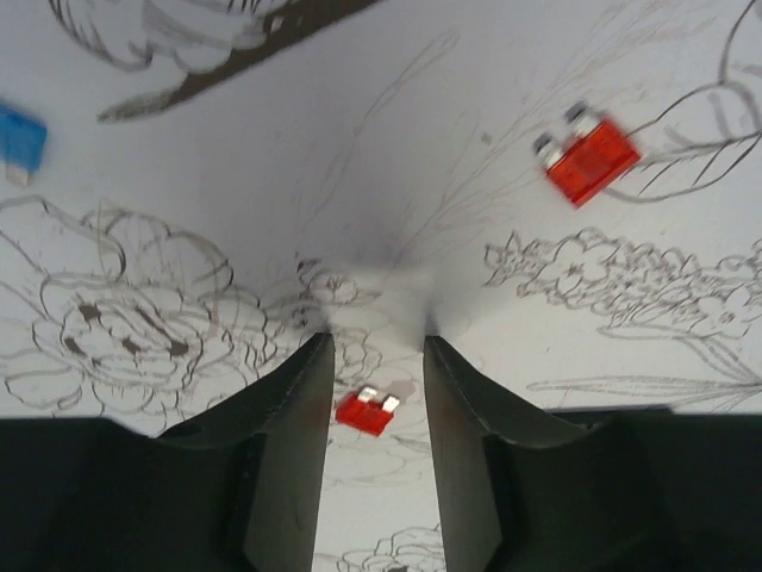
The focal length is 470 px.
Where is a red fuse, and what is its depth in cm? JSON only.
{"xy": [361, 411], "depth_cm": 17.1}
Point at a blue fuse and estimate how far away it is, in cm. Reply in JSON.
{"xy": [22, 134], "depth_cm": 11.0}
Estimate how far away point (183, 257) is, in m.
0.134
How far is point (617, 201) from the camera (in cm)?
12.0
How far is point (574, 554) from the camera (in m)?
0.040
